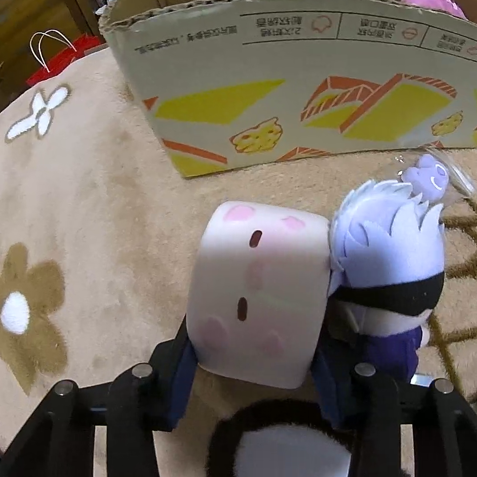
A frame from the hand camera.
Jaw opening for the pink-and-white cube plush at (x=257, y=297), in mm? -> 47 millimetres.
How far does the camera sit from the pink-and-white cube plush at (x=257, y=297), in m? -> 0.090 metres.
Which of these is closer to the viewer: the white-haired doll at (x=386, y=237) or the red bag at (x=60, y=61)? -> The white-haired doll.
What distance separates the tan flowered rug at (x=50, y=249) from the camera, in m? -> 0.159 metres.
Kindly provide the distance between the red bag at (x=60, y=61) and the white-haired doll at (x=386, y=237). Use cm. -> 83.3 centimetres.
